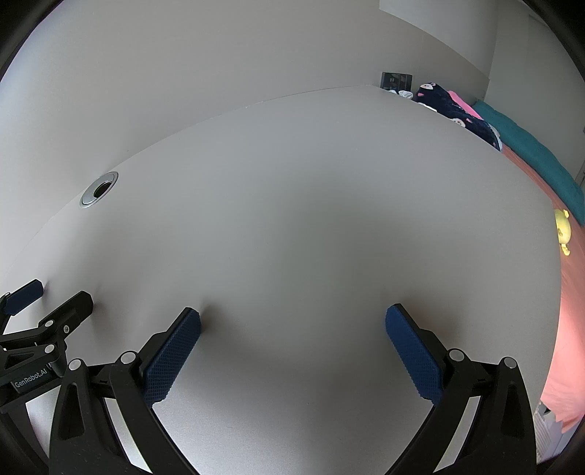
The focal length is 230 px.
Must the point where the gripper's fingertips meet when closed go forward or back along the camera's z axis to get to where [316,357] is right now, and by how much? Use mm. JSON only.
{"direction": "back", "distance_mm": 30}

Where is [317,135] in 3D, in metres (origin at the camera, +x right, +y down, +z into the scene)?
(0.028, -0.124, 0.226)

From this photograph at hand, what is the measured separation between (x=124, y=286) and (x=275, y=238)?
111 millimetres

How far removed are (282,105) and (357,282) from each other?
0.29 meters

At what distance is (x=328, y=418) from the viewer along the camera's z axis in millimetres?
81

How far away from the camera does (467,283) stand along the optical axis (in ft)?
0.39

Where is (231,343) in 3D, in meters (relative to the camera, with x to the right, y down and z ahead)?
(-0.031, 0.049, 0.104)

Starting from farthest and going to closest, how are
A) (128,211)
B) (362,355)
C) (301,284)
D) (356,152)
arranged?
1. (356,152)
2. (128,211)
3. (301,284)
4. (362,355)

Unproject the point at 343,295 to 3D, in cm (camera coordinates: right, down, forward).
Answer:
(2.8, 2.7, 11.9)

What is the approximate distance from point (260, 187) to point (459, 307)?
6.65 inches

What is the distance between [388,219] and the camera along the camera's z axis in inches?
6.00

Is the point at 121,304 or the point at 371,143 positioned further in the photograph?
the point at 371,143

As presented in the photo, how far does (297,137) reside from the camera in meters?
0.22

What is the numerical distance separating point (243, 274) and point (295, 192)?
3.03 inches

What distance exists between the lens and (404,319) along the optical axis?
0.09 metres

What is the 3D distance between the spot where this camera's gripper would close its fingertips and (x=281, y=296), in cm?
1.6

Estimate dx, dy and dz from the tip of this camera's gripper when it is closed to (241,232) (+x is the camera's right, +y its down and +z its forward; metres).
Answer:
(-0.035, -0.046, 0.016)

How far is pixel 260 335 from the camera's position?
10.6 centimetres

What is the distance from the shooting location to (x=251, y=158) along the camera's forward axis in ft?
0.65

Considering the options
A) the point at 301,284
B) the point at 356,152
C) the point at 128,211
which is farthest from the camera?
the point at 356,152

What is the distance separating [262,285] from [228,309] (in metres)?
0.02

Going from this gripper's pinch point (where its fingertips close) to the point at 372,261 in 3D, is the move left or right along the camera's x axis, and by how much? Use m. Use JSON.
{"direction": "right", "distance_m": 0.048}

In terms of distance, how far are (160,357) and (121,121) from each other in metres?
0.28

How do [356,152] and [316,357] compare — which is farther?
[356,152]

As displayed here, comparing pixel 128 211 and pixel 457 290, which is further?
pixel 128 211

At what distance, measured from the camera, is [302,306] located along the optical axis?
0.380 feet

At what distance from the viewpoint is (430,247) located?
0.14 meters
